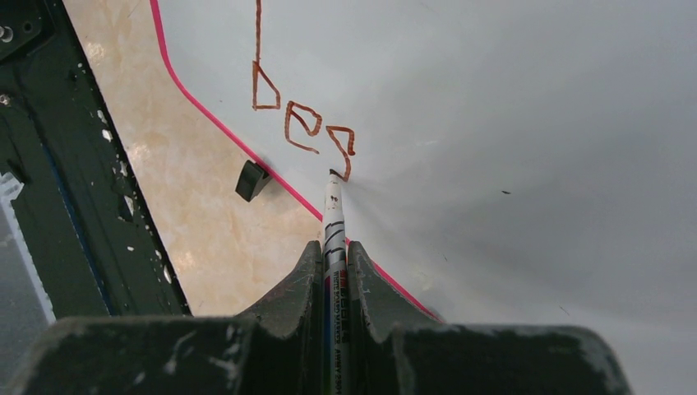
The actual distance between pixel (256, 104) and pixel (71, 70) is close to 214 millimetres.
The actual distance between pixel (106, 48) and the white marker at (334, 221) is close to 273 millimetres.
The actual distance between pixel (63, 58) and pixel (627, 140) is close to 388 millimetres.
The actual distance between pixel (425, 198) and pixel (459, 169) is close to 26 millimetres.
